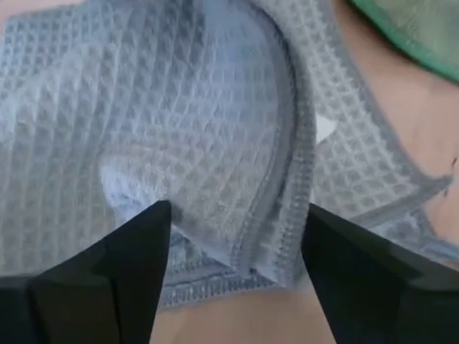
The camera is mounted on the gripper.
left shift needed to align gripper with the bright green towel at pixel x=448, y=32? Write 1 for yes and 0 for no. 0
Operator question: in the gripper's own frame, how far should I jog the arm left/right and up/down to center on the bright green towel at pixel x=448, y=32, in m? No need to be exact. right by 0.11 metres and up by 0.07 metres
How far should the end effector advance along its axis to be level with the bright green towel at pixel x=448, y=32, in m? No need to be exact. 0.07 metres
